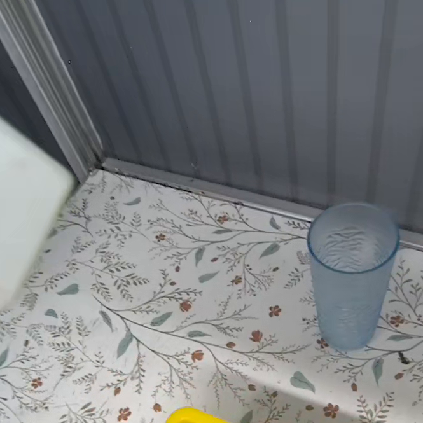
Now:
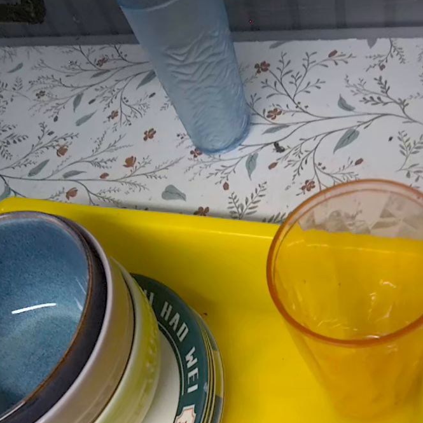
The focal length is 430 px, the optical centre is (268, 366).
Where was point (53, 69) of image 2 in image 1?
[172, 213]
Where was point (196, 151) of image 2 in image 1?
[322, 341]
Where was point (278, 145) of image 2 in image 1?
[402, 356]
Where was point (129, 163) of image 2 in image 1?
[255, 337]
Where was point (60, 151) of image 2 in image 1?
[184, 306]
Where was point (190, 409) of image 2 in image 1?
out of view
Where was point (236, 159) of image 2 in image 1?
[363, 361]
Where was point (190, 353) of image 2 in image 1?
out of view
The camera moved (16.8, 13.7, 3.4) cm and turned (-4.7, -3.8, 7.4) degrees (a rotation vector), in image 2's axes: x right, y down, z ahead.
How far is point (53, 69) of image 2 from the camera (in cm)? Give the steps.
Same point in image 1: (172, 213)
Lens distortion: small, but non-square pixels can throw off triangulation
Depth by eye ≈ 59.2 cm
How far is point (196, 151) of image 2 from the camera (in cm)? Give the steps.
Same point in image 1: (322, 341)
Lens distortion: small, but non-square pixels can throw off triangulation
Depth by eye ≈ 46.0 cm
